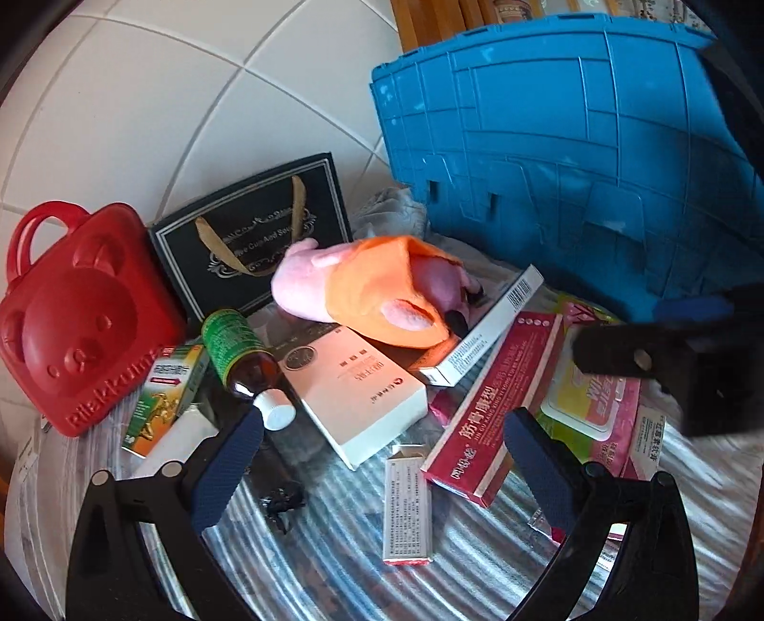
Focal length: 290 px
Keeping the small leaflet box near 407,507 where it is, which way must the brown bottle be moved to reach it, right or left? Right.
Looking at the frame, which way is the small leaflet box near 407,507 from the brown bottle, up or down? Down.
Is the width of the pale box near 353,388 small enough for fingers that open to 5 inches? Yes.
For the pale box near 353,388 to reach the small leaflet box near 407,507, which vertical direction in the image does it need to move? Down.
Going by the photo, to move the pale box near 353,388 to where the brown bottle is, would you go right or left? Left.
